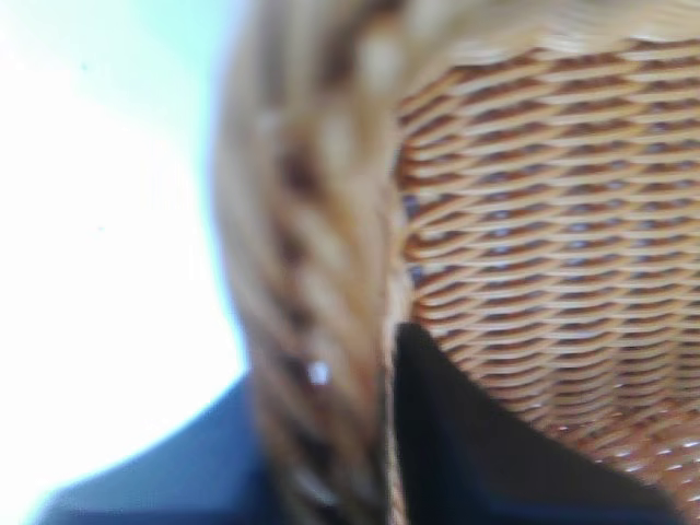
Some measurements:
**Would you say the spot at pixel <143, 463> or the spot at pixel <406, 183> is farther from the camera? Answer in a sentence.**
Ranking the spot at pixel <143, 463> and the spot at pixel <406, 183> by depth, the farther comes out as the spot at pixel <406, 183>.

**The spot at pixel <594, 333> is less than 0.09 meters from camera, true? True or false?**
False.

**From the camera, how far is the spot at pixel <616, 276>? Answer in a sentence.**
The photo places the spot at pixel <616, 276> at a depth of 0.159 meters.

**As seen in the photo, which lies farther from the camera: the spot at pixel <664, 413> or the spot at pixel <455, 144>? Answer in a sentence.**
Comparing the spot at pixel <664, 413> with the spot at pixel <455, 144>, the object at greater depth is the spot at pixel <664, 413>.

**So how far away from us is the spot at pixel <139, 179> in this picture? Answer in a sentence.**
The estimated depth of the spot at pixel <139, 179> from the camera is 0.130 meters.

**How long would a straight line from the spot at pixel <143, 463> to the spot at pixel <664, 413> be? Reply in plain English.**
Straight-line distance, the spot at pixel <143, 463> to the spot at pixel <664, 413>: 0.174 meters.

